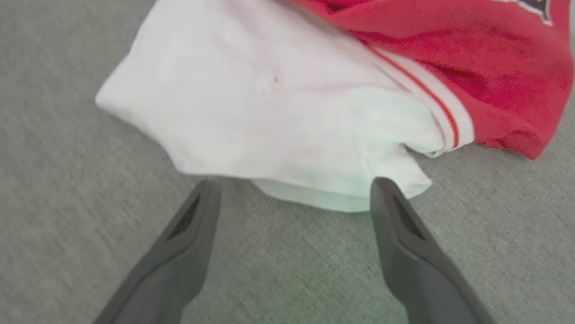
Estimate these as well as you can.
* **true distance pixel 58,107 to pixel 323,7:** 113 mm
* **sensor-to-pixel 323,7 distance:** 150 mm
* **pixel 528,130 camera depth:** 170 mm
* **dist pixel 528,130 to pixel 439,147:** 48 mm
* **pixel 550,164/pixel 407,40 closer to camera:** Pixel 407,40
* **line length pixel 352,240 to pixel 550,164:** 130 mm
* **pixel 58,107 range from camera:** 137 mm
